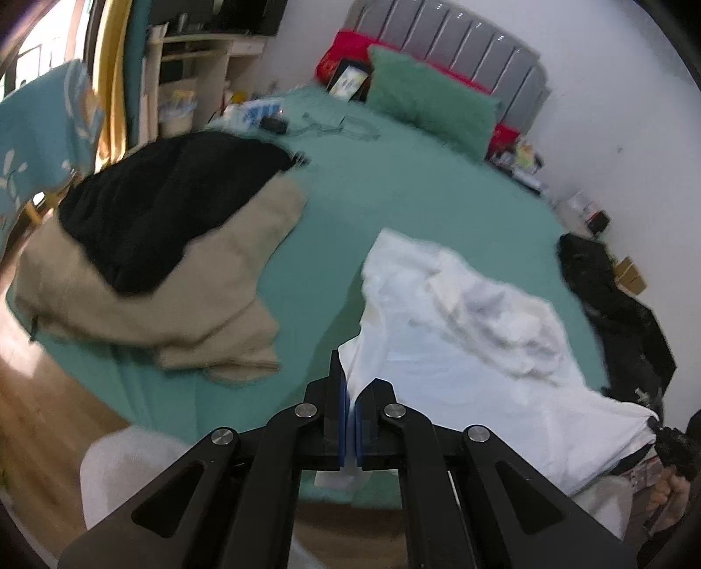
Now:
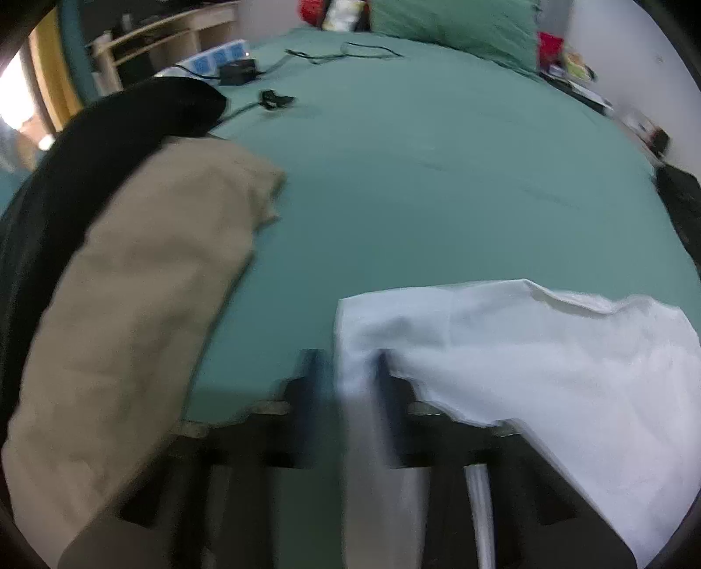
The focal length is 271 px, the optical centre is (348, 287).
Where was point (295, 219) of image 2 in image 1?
[311, 218]
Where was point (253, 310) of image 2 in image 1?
[295, 242]
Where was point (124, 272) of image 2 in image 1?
[275, 207]
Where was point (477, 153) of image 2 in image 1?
[398, 209]
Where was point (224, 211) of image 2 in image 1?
[297, 204]
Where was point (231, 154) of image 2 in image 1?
[298, 185]
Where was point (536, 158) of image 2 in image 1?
[436, 216]
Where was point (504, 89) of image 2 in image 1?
[443, 172]
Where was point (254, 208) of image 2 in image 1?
[302, 208]
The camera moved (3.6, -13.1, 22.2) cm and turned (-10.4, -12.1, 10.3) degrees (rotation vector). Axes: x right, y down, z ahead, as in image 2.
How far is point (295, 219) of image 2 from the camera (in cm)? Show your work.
Same point in image 1: (311, 218)
Lens distortion: small
Corrected for the turn = (311, 218) rotated by (10.4, 12.1, -10.3) degrees = (351, 167)
Disparity in x = 351 − 295 = 56 px
Pixels from centre = 351 − 348 = 3 px
Depth = (focal length × move right − pixels from centre × move ahead) ÷ disparity = (271 × 3.6 − 3 × 22.2) ÷ 56 = (975.6 − 66.6) ÷ 56 = 909 ÷ 56 = 16.2 cm
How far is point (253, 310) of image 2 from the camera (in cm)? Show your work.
Same point in image 1: (295, 242)
Lens distortion: small
Corrected for the turn = (295, 242) rotated by (10.4, 12.1, -10.3) degrees = (340, 196)
Disparity in y = 196 − 310 = -114 px
Pixels from centre = 196 − 287 = -91 px
Depth = (focal length × move down − pixels from centre × move ahead) ÷ disparity = (271 × (-13.1) − (-91) × 22.2) ÷ (-114) = (-3550.1 − (-2020.2)) ÷ (-114) = -1529.9 ÷ (-114) = 13.4 cm
